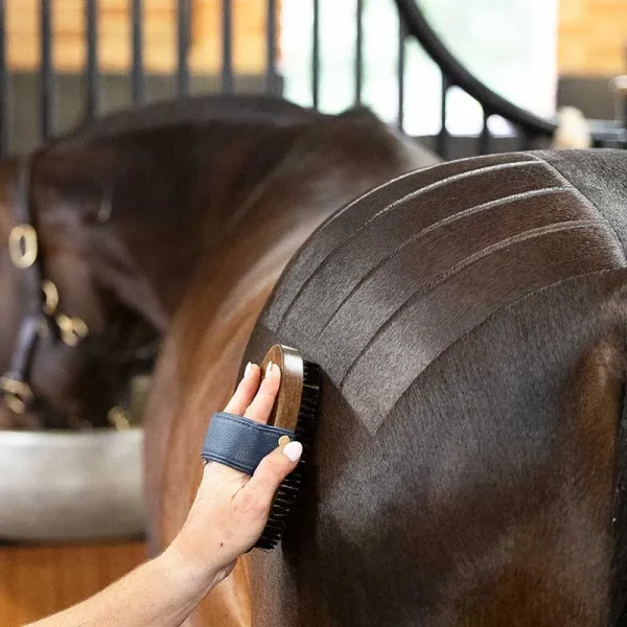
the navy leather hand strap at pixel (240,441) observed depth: 109.2 cm
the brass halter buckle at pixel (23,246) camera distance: 216.1 cm
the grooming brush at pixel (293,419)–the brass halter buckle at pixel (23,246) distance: 117.0 cm
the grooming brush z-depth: 108.3 cm
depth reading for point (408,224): 112.6 cm
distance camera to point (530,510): 101.4 cm
